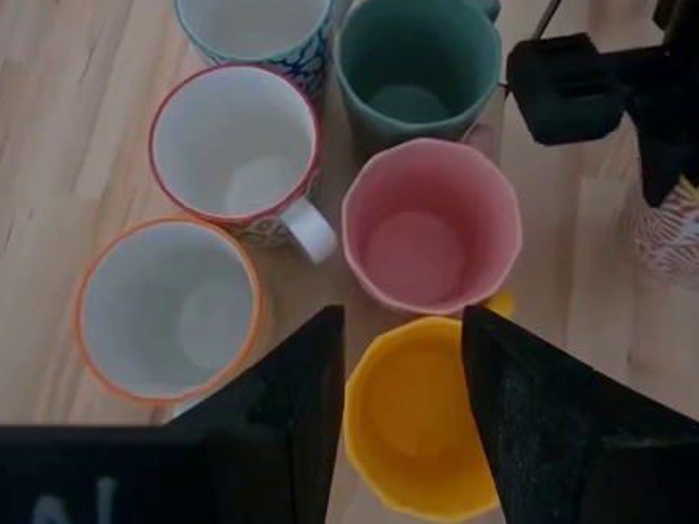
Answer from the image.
**From the camera's view, which of the two is not the rightmost: the orange-rimmed mug near x=169, y=302 or the pink mug near x=431, y=216?**
The orange-rimmed mug

**To avoid crossing, the arm entering from the image's right edge should take which object, the patterned mug near x=261, y=2 or the teal-green mug near x=420, y=35?**
The teal-green mug

**If this photo is mirrored horizontally, which side of the orange-rimmed mug near x=169, y=302 will the pink mug near x=431, y=216 be on, right or left?**
Left

**From the camera's perspective, if the gripper moves sideways to knock the patterned mug near x=261, y=2 aside, is the gripper side closest to the patterned mug near x=261, y=2 its right or left?**
Left

